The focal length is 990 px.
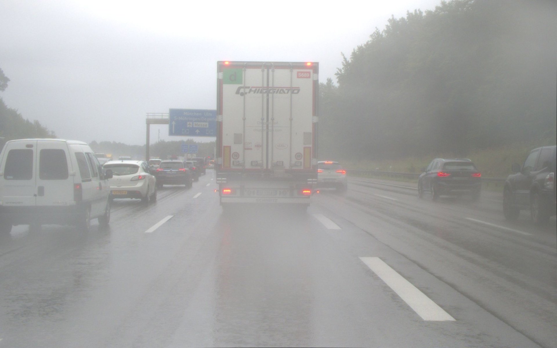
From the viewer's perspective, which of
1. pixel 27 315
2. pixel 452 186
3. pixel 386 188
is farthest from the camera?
pixel 452 186

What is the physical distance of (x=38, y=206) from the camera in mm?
18724

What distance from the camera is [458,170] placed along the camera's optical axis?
36.2 metres

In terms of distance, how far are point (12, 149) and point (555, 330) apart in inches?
490

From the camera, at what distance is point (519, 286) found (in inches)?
471

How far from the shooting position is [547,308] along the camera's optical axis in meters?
10.3

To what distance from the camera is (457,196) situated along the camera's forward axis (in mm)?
35913

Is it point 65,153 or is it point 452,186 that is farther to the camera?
point 452,186

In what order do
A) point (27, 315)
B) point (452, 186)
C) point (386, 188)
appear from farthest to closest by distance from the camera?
1. point (452, 186)
2. point (386, 188)
3. point (27, 315)

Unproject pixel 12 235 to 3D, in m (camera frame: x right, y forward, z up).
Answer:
(-5.00, 18.84, -1.21)

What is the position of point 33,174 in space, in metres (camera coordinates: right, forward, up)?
(-4.58, 18.72, -0.07)

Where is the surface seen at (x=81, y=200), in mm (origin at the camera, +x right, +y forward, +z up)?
(-3679, 18747, -567)

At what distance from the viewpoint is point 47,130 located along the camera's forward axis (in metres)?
18.8

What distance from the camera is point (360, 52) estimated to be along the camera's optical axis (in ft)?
82.1

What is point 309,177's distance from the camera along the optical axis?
25201mm

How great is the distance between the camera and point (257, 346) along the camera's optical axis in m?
25.0

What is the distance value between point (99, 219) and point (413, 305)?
32.1ft

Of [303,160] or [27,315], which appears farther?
[303,160]

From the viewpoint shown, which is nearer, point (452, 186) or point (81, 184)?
point (81, 184)

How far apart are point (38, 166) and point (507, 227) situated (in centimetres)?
1040

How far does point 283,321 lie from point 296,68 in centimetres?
638

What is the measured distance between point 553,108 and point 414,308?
60.3 metres

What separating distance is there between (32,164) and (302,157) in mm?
8193
